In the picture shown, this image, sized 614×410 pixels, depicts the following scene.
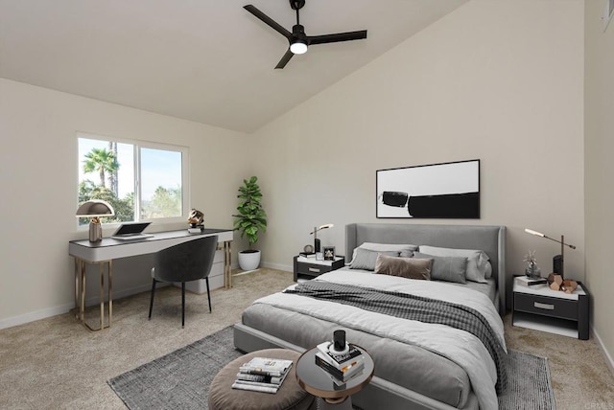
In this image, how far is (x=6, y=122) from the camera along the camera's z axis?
120 inches

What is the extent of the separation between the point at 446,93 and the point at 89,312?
16.5 ft

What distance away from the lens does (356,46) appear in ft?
12.9

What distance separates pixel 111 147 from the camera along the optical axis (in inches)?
156

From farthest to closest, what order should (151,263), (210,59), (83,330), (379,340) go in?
(151,263)
(210,59)
(83,330)
(379,340)

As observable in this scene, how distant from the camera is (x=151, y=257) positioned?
432 cm

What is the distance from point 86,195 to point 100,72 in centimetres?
149

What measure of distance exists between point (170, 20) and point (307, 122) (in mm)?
2559

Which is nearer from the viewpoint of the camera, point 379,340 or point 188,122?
point 379,340

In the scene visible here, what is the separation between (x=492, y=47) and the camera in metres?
3.43

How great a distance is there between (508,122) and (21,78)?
17.3ft

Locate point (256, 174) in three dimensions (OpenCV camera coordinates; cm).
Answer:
(-98, -59, 578)

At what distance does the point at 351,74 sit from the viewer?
452 centimetres

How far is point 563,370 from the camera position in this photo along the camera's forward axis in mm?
2189

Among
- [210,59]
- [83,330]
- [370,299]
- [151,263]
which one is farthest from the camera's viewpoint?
[151,263]

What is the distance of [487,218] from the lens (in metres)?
3.49

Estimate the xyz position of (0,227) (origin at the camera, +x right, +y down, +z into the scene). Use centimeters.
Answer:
(-314, 23, 304)

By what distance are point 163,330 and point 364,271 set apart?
2.23m

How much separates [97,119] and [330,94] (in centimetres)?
325

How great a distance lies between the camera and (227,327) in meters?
3.02

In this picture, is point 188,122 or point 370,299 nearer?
point 370,299

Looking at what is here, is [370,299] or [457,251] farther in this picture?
[457,251]

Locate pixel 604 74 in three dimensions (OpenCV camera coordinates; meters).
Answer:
(2.37, -1.04, 2.37)
